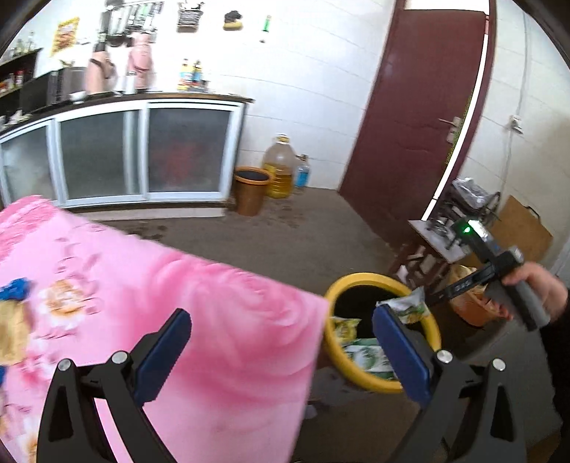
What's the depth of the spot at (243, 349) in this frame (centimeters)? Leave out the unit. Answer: 22.6
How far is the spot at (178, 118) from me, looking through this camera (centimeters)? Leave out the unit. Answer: 94.7
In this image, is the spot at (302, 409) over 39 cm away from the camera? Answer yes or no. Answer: No
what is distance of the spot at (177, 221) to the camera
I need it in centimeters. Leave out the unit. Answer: 124.6
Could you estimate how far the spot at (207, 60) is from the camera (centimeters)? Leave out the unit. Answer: 117.6
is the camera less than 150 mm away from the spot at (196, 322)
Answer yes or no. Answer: No
